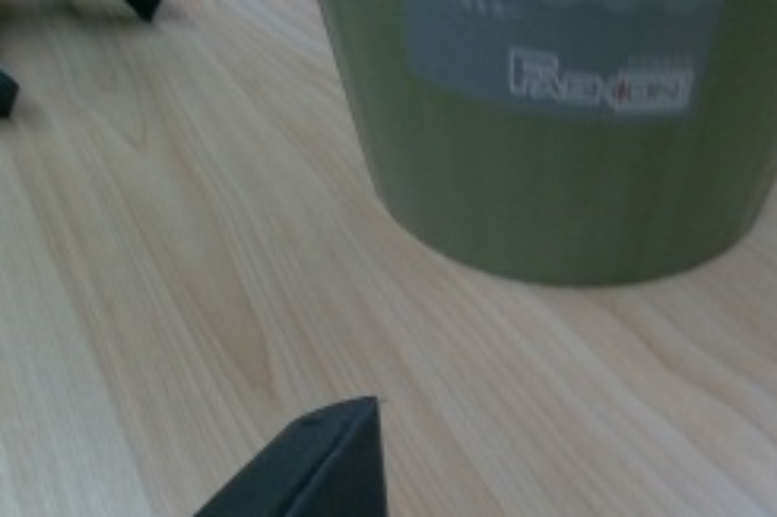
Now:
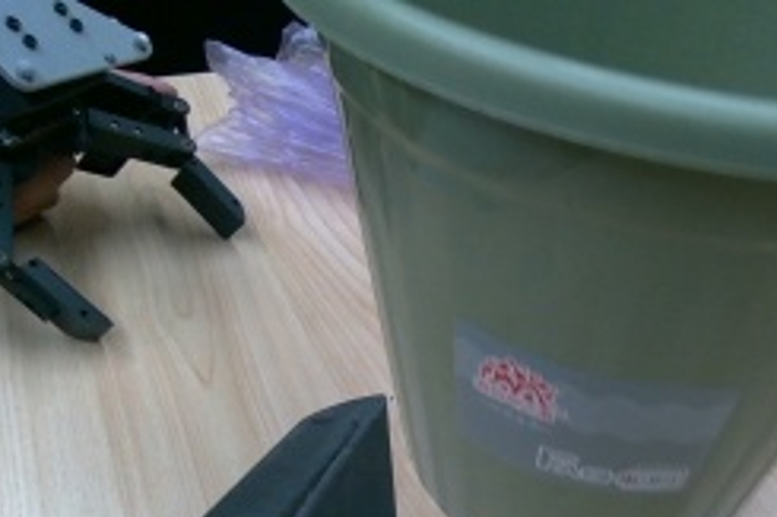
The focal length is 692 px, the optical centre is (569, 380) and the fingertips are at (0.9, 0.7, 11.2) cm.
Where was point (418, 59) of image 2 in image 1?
out of view
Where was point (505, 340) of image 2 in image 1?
out of view
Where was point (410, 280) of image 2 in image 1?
out of view
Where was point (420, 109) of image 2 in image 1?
out of view
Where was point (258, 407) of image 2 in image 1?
[203, 167]
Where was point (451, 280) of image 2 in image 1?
out of view
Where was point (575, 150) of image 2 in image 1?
out of view
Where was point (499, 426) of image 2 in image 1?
[459, 32]
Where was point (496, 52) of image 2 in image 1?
out of view
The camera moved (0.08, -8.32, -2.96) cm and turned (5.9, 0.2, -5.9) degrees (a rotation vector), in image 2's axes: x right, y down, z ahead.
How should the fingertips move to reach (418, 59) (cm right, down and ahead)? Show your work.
In image 1: out of view, so can't triangulate
Depth ~ 11.8 cm
Right of the camera = (x - centre x) * depth / focal length = (418 - 569) * 11.8 / 692 = -2.6 cm
Down from the camera = (y - centre y) * depth / focal length = (59 - 380) * 11.8 / 692 = -5.5 cm
Offset = (right, down, depth) - fingertips = (-2.6, -5.5, 11.8) - (0.9, 0.7, 11.2) = (-3.5, -6.2, 0.6) cm
If I closed now, would that point be between the fingertips? no
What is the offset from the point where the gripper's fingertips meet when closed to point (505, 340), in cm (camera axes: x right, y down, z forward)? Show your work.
In image 1: out of view, so can't triangulate
Depth ~ 17.6 cm
Right of the camera = (x - centre x) * depth / focal length = (505 - 569) * 17.6 / 692 = -1.6 cm
Down from the camera = (y - centre y) * depth / focal length = (340 - 380) * 17.6 / 692 = -1.0 cm
Offset = (right, down, depth) - fingertips = (-1.6, -1.0, 17.6) - (0.9, 0.7, 11.2) = (-2.5, -1.7, 6.4) cm
If I closed now, would that point be between the fingertips? no
